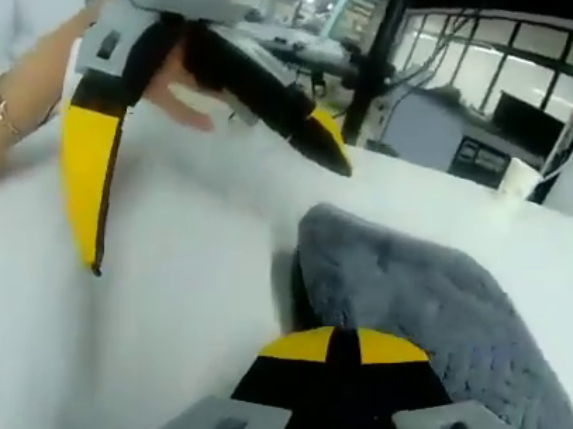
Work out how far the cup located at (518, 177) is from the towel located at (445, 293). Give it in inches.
approx. 15.3 in
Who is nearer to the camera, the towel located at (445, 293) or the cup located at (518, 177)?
the towel
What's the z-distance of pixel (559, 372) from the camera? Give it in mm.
approx. 146 mm
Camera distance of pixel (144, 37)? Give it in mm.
approx. 110 mm
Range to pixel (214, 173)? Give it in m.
approx. 0.276 m
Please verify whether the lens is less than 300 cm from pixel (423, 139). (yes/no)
yes
